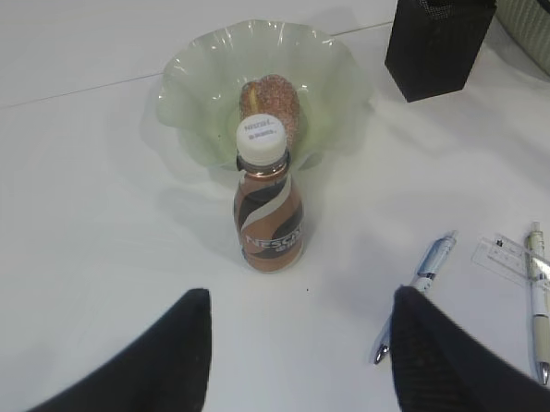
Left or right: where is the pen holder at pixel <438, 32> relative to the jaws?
right
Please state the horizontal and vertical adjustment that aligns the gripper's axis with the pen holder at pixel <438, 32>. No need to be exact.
14cm right and 7cm up
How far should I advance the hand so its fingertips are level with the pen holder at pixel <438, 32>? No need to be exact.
38cm
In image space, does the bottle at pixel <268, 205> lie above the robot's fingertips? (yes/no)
yes
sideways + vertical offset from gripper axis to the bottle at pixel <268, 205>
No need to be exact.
2cm left and 5cm down
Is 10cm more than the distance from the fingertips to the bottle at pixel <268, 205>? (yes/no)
no
